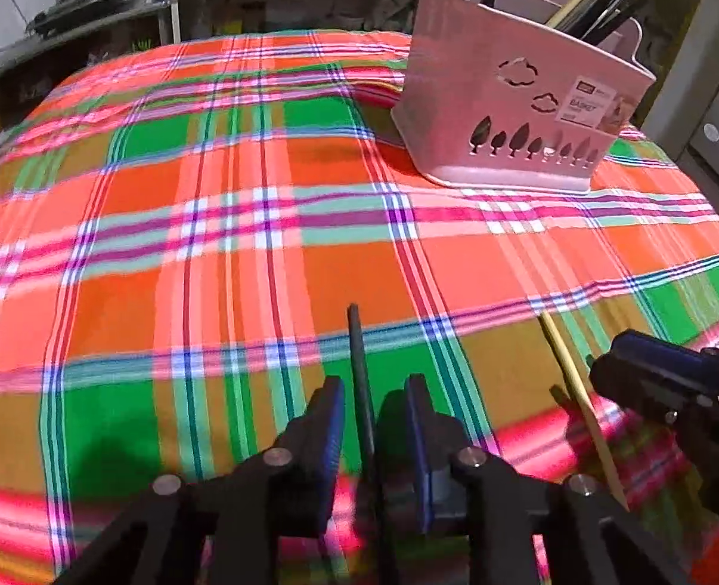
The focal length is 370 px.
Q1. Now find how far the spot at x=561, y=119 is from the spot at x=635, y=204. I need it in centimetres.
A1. My estimate is 12.3 centimetres.

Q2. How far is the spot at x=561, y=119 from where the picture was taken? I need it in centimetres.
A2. The spot at x=561, y=119 sits about 17.6 centimetres away.

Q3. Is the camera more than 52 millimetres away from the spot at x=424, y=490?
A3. Yep.

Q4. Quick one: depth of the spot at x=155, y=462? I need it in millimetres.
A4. It's roughly 101 millimetres from the lens.

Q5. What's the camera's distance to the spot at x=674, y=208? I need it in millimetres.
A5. 244 millimetres.

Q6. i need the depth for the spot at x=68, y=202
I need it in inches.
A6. It's roughly 6.3 inches from the lens.

